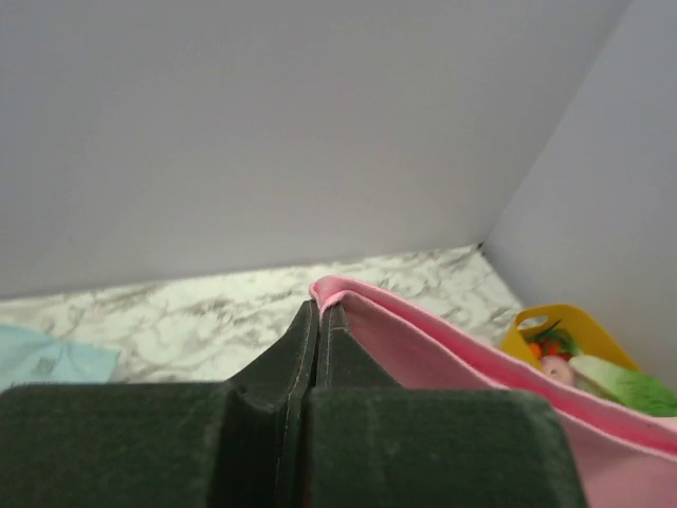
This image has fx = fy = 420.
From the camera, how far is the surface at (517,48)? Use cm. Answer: about 73.9 cm
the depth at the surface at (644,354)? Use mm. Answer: about 804 mm
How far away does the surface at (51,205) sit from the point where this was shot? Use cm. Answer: about 63.6 cm
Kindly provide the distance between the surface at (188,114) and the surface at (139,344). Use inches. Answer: about 15.8 in
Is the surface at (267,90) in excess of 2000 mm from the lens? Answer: no
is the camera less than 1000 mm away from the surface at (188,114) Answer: yes
